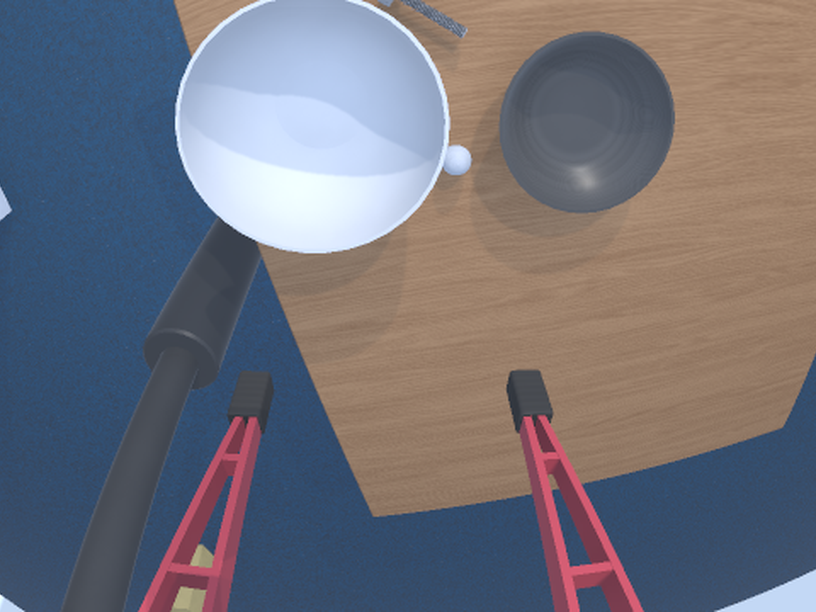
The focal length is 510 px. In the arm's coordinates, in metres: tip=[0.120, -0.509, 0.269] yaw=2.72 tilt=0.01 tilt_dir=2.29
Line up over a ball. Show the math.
Ball: at (456, 160)
Spot straight below the gripper: (385, 110)
Offset right in the image ≈ 0.056 m
Offset up in the image ≈ -0.036 m
Image right, in the arm's axes = (cos(yaw), sin(yaw)) = (cos(2.72), sin(2.72)) = (-0.912, 0.409)
Image up, in the arm's axes = (-sin(yaw), cos(yaw)) = (-0.409, -0.912)
Move = offset right · image right + offset up · image up = 0.056 · (-0.912, 0.409) + (-0.036) · (-0.409, -0.912) = (-0.036, 0.056) m
Goal = tip + move = (0.120, -0.509) + (-0.036, 0.056) = (0.084, -0.453) m
Length of the move = √((-0.036)² + 0.056²) = 0.067 m
Lined up already (within 0.02 m)? 0.067 ≥ 0.02, so no
